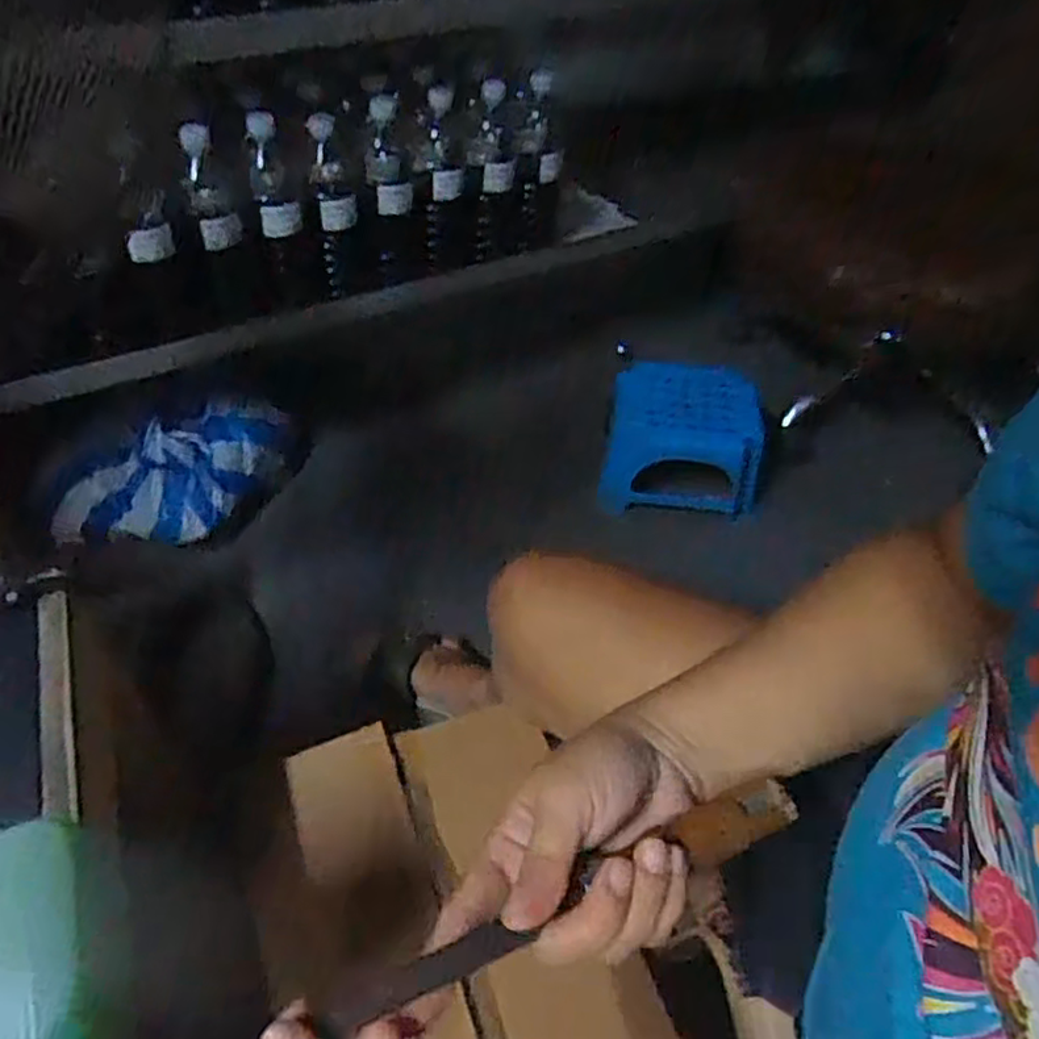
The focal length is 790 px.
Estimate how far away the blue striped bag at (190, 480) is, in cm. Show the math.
Opposite edges: (42, 521), (310, 444)
Real span ~ 40.4 cm
Span in pixels = sqrt((310 - 42)**2 + (521 - 444)**2) = 279 px
Depth = focal length * real span / span in pixels = 790 * 40.4 / 279 = 114.4 cm
